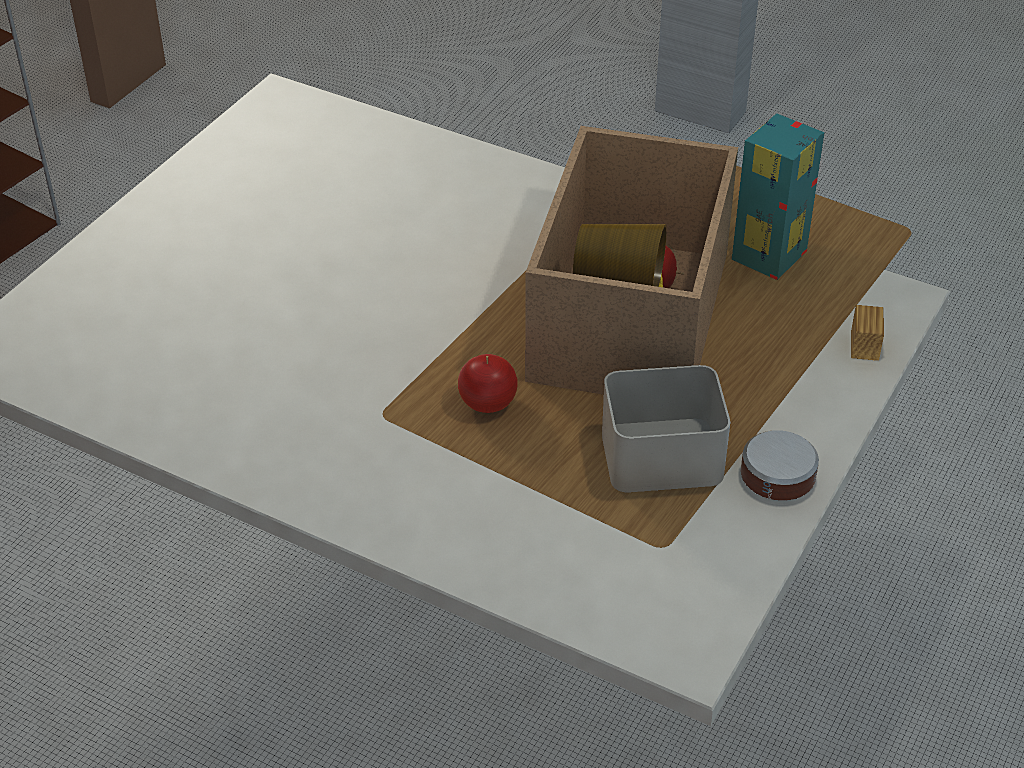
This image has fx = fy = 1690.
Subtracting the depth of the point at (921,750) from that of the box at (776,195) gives -49cm.
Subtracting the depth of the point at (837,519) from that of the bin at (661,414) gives -95cm.
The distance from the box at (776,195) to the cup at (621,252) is 26cm.
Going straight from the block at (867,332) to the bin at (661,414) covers 28cm.
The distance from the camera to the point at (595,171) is 216cm.
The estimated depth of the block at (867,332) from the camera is 203cm.
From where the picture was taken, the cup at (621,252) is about 196cm away.
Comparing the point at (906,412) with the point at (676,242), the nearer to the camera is the point at (676,242).
